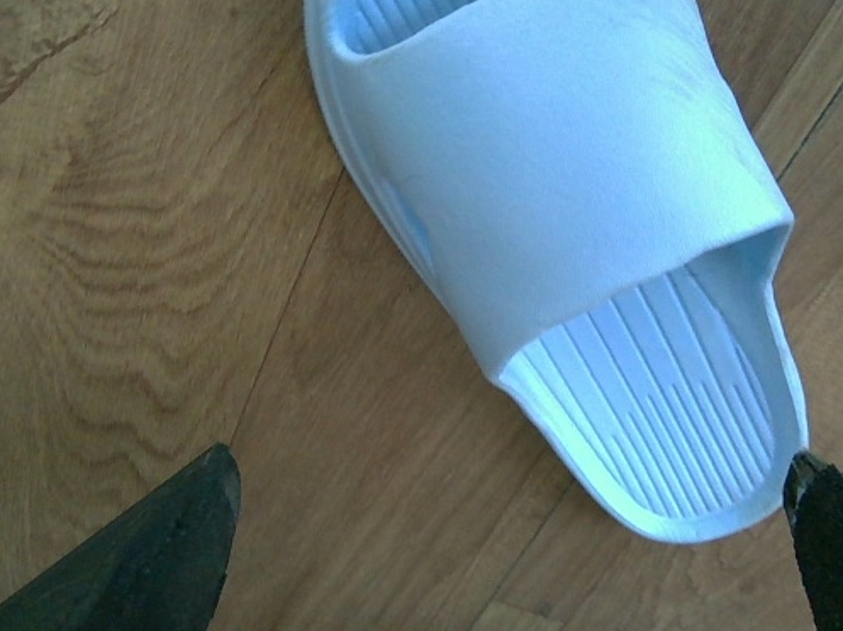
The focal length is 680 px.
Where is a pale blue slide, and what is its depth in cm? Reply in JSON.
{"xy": [550, 131], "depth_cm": 14.7}
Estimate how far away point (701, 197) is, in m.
0.144
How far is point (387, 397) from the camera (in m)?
0.240
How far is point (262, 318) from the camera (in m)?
0.225
